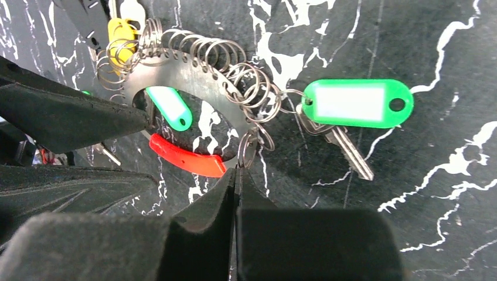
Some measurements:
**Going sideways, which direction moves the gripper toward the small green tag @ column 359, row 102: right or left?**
right

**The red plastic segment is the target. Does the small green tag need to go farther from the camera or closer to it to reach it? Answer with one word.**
farther

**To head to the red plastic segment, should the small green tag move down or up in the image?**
down

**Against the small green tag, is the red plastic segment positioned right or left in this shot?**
left

